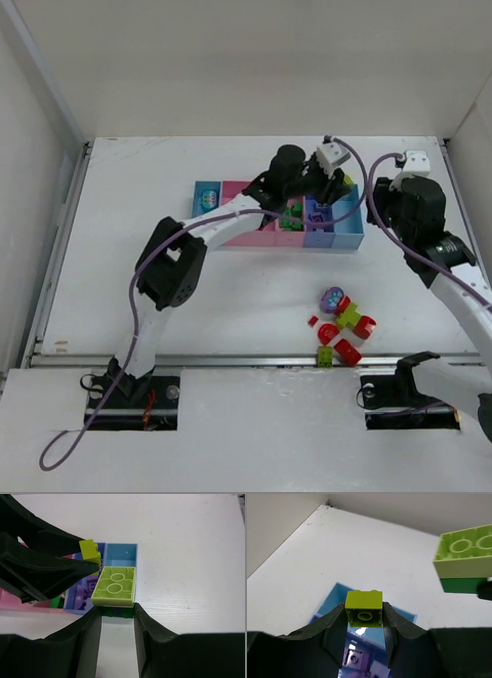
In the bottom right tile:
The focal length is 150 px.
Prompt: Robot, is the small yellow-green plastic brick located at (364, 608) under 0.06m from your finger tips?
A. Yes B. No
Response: A. Yes

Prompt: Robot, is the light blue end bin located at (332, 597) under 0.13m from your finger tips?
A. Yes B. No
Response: B. No

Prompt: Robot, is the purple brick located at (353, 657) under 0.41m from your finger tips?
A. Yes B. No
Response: A. Yes

